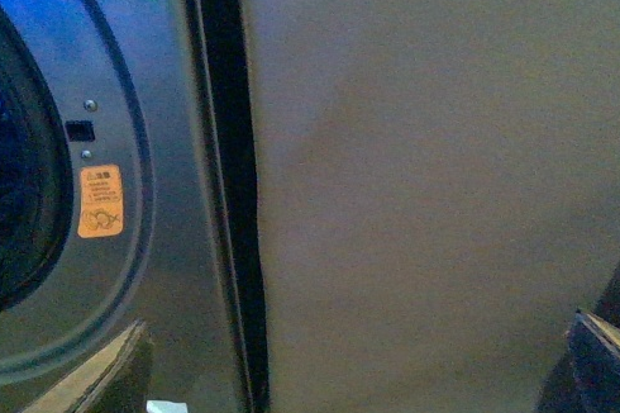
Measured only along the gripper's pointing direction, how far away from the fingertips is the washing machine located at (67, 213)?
approximately 267 millimetres
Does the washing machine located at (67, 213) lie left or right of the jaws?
left
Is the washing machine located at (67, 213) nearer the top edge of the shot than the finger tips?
yes
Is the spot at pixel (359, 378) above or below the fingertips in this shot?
below
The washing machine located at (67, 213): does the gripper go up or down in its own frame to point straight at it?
down
